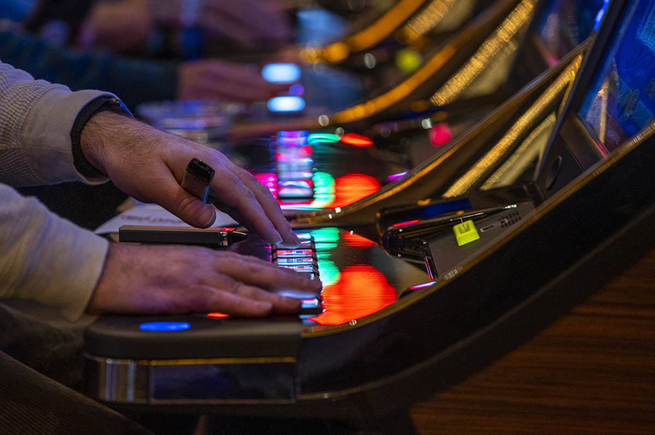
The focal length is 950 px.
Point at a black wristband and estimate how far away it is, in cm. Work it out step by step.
Position in the image: (81, 125)
Endpoints: (77, 170), (105, 95)
Size in the image = sqrt((105 - 77)^2 + (170 - 95)^2) = 80 px
Actual size: about 6.0 cm
Distance = focal length * actual size / size in the image = 950 * 6.0 / 80 = 71.2 cm
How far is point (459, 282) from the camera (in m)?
0.578
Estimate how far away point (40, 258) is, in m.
0.578
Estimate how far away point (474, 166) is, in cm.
75.5
